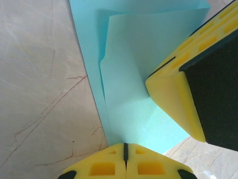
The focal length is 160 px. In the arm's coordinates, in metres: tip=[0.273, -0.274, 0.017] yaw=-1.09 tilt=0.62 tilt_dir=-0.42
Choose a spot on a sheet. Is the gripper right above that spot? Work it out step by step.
Sheet: at (127, 66)
Going straight down, the gripper lands at: (124, 150)
Offset right in the picture ≈ 0.001 m
Offset up in the picture ≈ 0.049 m
Picture right, in the arm's axes = (cos(yaw), sin(yaw)) = (cos(-1.09), sin(-1.09)) = (0.462, -0.887)
Picture up, in the arm's axes = (-sin(yaw), cos(yaw)) = (0.887, 0.462)
Move = offset right * picture right + offset up * picture up = 0.001 * (0.462, -0.887) + 0.049 * (0.887, 0.462) = (0.044, 0.022) m
Goal = tip + move = (0.273, -0.274) + (0.044, 0.022) = (0.317, -0.252) m
Length of the move = sqrt(0.044^2 + 0.022^2) = 0.049 m
Lined up (within 0.02 m)? 0.049 >= 0.02, so no
